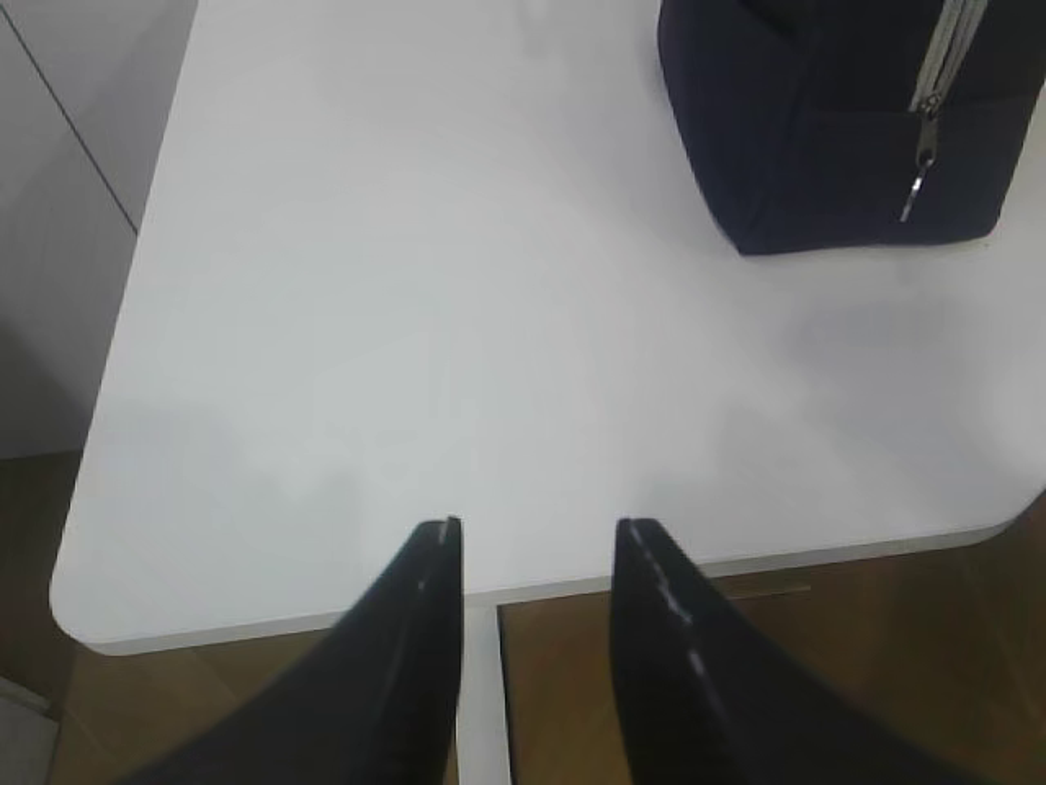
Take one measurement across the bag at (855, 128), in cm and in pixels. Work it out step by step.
Real span ≈ 18.1 cm
Opposite edges: (679, 128), (1027, 128)
Span in the image = 1027 - 679 = 348 px
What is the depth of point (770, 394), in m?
0.382
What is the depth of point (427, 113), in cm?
52.6
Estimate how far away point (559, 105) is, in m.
0.525
